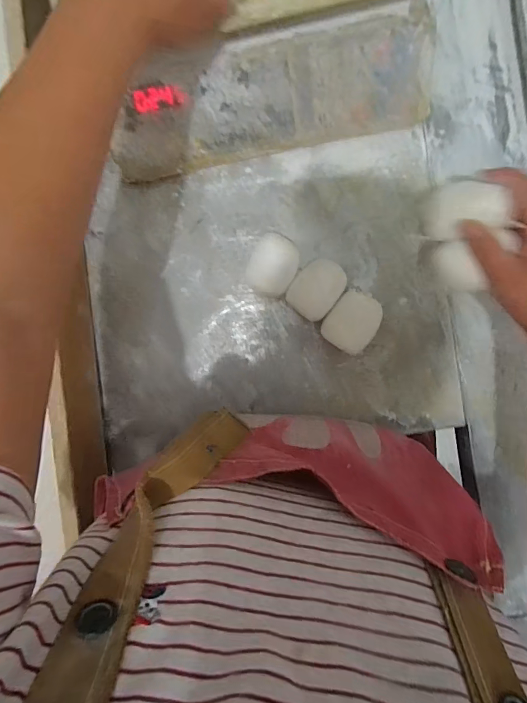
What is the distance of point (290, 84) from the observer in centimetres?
39.6

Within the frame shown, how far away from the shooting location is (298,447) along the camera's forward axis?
14.08 inches

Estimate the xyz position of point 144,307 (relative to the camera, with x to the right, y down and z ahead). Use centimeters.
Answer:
(-13.9, -5.2, 47.7)

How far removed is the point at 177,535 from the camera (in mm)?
249

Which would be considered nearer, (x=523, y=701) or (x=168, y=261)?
(x=523, y=701)

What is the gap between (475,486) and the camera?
0.474 m

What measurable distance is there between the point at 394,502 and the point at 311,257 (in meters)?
0.267

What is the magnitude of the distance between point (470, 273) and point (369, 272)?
116mm

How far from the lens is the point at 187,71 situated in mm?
382

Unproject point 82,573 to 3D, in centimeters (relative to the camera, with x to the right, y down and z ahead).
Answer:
(-9.9, 12.2, 22.5)

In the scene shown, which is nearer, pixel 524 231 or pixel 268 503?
pixel 268 503

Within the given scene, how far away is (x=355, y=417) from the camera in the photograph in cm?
47.0

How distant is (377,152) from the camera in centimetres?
44.3

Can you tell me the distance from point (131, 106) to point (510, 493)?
57.8cm

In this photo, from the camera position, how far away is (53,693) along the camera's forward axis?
0.174m

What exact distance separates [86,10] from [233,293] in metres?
0.278

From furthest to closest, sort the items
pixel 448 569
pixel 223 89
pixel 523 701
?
pixel 223 89 → pixel 448 569 → pixel 523 701

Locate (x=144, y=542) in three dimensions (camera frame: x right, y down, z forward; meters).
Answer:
(-0.069, 0.111, 0.236)

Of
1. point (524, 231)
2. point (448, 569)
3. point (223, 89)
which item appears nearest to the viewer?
point (448, 569)

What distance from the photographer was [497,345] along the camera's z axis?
0.453 metres

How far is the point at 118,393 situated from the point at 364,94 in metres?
0.418

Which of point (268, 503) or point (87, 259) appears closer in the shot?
point (268, 503)

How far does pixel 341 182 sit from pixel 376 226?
62 millimetres
